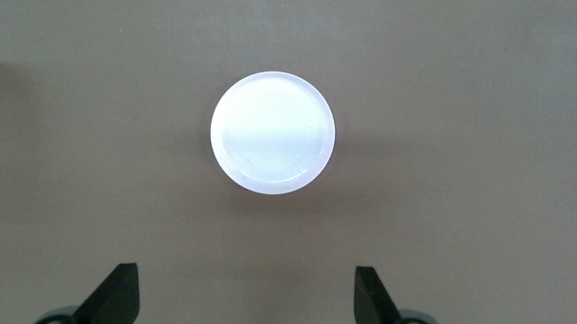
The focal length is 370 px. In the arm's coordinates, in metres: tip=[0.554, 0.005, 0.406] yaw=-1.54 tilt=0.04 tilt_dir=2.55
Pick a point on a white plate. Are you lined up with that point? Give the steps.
White plate: at (273, 129)
Going straight down, the gripper lands at: (270, 141)
Gap right in the picture ≈ 0.005 m
Gap up in the picture ≈ 0.019 m
Picture right, in the arm's axes = (cos(yaw), sin(yaw)) = (cos(-1.54), sin(-1.54)) = (0.031, -1.000)
Picture up, in the arm's axes = (-sin(yaw), cos(yaw)) = (1.000, 0.031)
Move = gap right * picture right + gap up * picture up = 0.005 * (0.031, -1.000) + 0.019 * (1.000, 0.031) = (0.019, -0.004) m
Target = tip + move = (0.554, 0.005) + (0.019, -0.004) = (0.573, 0.001) m
Length of the move = sqrt(0.019^2 + (-0.004)^2) = 0.019 m
Lined up (within 0.02 m)? 0.019 < 0.02, so yes
